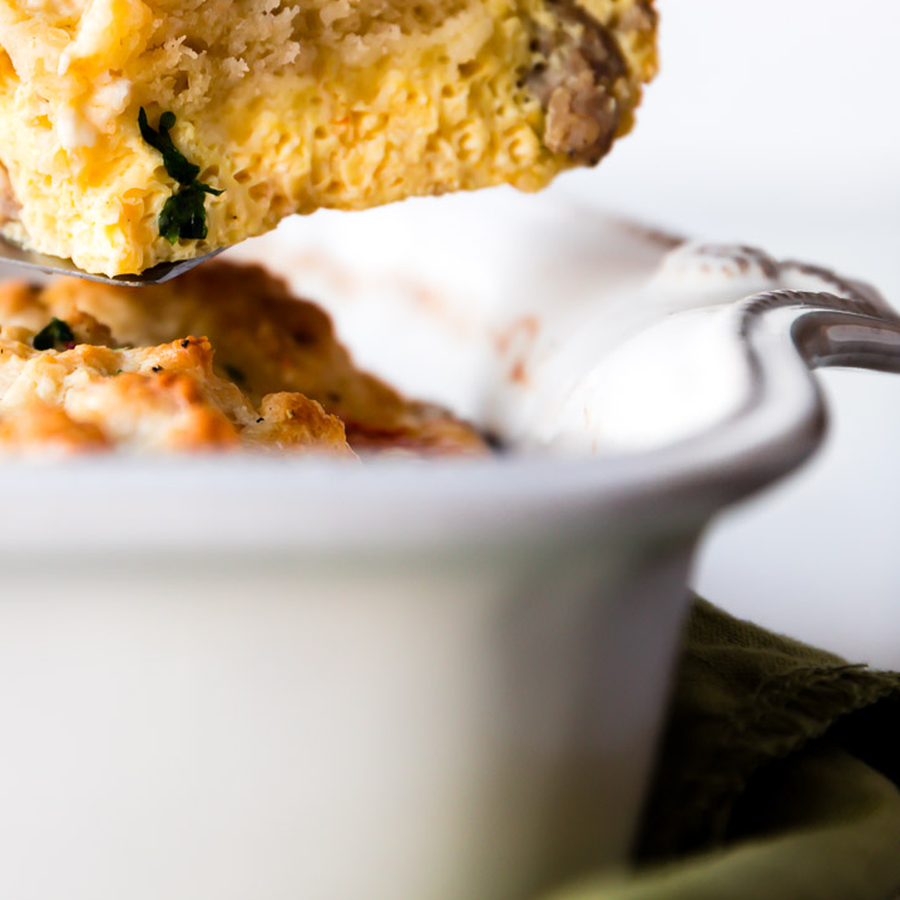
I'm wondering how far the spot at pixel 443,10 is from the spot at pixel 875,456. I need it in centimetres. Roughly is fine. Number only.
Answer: 12
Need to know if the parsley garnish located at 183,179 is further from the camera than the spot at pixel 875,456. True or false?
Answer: false
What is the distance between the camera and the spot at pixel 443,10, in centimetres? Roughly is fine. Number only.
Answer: 34
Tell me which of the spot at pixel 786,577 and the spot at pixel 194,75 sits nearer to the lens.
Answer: spot at pixel 194,75
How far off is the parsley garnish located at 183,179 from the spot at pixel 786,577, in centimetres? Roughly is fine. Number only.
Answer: 10
